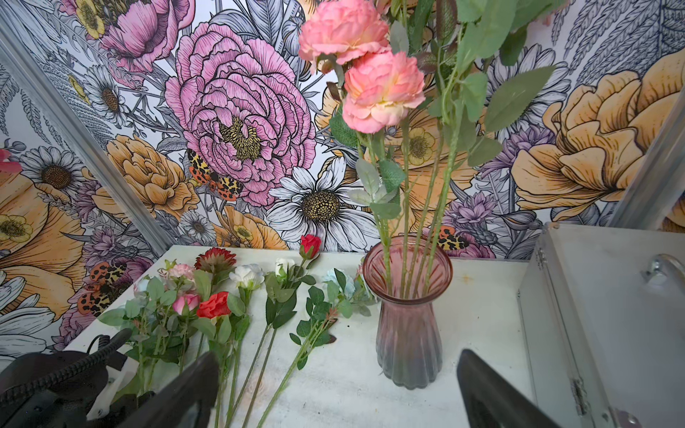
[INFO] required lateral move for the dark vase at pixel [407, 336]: Right
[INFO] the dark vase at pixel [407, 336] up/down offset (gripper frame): Down: 17 cm
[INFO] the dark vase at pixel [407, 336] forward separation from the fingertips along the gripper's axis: 15 cm
